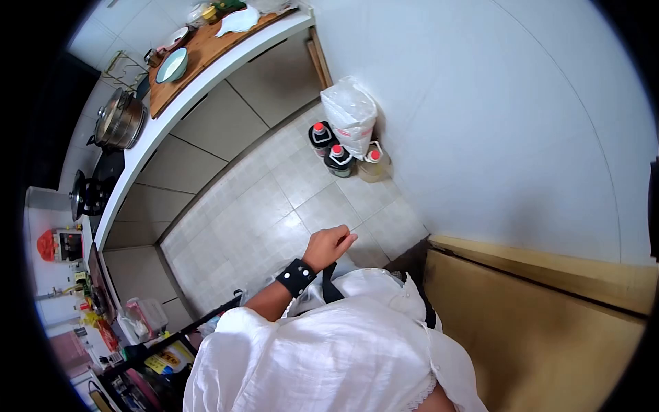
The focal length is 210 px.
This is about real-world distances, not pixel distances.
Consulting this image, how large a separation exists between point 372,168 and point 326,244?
0.741 meters

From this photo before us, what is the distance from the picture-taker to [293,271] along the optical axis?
1.173 feet

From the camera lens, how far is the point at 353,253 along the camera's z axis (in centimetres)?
130.5

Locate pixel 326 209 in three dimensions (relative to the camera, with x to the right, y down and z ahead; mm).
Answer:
(-118, -5, 1311)

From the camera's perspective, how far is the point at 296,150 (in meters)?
1.330

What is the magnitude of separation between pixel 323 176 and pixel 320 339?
120.8 centimetres

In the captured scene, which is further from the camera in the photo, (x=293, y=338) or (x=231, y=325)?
(x=231, y=325)

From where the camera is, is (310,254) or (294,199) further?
(294,199)

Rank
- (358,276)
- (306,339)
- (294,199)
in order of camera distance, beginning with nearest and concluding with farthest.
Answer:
(306,339) < (358,276) < (294,199)

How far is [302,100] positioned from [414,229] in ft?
3.736

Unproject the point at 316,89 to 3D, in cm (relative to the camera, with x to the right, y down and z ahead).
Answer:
(-20.2, -84.3, 129.4)

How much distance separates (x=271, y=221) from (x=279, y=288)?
1.049 meters

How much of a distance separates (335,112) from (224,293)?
140.6 cm

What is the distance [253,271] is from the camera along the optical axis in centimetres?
130.3

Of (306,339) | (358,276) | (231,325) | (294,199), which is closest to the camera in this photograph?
(306,339)

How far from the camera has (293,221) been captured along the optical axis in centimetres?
131.6

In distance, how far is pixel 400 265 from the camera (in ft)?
4.100

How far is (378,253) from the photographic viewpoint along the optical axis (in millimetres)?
1285

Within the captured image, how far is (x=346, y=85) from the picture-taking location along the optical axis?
75.6 centimetres

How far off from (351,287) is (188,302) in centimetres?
174.1

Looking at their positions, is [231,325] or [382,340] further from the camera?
[231,325]

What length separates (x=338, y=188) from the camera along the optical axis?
1.299 m

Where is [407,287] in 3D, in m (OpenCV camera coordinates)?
(0.112, 0.137, 0.349)
